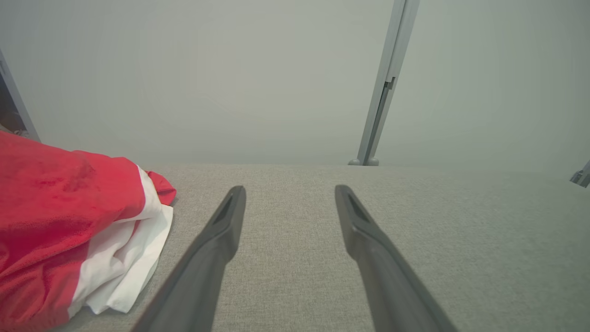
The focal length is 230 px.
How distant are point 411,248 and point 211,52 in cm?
60.3

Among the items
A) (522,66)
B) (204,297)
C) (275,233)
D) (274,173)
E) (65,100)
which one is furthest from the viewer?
(522,66)

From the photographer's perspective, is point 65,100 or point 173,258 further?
point 65,100

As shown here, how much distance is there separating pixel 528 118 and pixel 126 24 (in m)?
1.24

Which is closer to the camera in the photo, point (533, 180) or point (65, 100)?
point (533, 180)

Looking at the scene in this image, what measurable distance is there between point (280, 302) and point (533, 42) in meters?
0.98

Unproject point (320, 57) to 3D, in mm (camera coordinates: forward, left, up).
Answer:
(596, -65, 315)

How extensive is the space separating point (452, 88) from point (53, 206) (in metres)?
0.90

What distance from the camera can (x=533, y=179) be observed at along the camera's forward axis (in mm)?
489

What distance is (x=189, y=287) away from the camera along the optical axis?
0.06 meters

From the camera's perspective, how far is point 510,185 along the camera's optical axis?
44.2 cm

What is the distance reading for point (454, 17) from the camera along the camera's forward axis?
583 millimetres

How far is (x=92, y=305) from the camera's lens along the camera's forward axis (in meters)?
0.17

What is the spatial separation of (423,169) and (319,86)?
1.158 feet

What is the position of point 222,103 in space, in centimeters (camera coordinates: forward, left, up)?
(62.5, 20.2, 20.3)

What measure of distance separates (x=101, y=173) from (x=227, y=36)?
464mm

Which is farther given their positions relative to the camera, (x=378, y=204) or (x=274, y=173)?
(x=274, y=173)

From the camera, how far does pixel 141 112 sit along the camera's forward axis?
60.8 cm

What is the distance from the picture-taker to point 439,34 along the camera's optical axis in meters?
0.60

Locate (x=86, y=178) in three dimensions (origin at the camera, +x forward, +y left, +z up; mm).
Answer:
(205, 195, -2)

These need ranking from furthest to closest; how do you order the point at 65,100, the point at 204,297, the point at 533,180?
the point at 65,100
the point at 533,180
the point at 204,297

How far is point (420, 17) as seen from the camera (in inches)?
22.78

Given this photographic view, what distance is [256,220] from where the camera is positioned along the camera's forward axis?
28.2 centimetres
